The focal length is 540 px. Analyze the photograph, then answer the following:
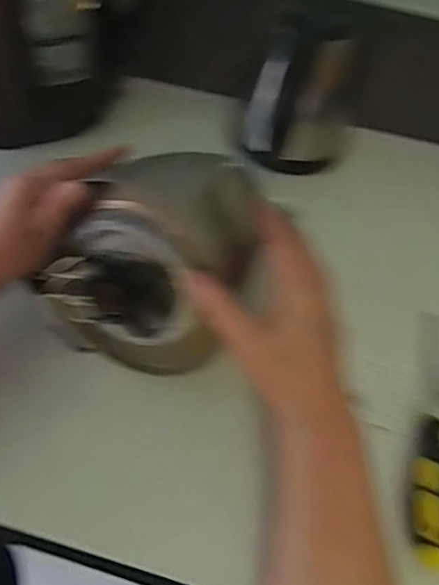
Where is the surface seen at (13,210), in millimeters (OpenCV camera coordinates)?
(-139, -56, 358)

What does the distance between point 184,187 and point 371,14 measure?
0.350 meters

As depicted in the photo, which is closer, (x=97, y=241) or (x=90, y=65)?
(x=97, y=241)

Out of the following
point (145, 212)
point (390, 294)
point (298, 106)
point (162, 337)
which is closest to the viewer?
point (145, 212)

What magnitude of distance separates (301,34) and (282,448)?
1.368ft

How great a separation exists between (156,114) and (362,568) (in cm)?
53.7

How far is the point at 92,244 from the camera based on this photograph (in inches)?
14.88

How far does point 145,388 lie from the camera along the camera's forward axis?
16.19 inches

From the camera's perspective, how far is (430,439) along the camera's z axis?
0.416m

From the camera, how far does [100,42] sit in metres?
0.536

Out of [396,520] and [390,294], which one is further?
[390,294]

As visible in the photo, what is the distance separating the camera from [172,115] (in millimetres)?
661

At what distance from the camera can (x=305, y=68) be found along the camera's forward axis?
0.556 m

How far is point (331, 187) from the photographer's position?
0.617 m

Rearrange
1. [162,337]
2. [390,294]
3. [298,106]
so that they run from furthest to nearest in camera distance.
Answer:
[298,106], [390,294], [162,337]

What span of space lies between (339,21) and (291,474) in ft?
1.435

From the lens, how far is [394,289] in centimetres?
52.9

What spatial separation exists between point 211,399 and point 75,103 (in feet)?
1.214

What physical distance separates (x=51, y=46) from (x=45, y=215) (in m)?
0.259

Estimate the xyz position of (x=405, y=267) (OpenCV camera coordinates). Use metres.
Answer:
(0.182, -0.026, 0.540)

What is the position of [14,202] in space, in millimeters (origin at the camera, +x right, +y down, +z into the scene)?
(-138, -61, 357)

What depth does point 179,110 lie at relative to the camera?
26.23 inches

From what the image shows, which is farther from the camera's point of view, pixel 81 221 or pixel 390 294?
pixel 390 294
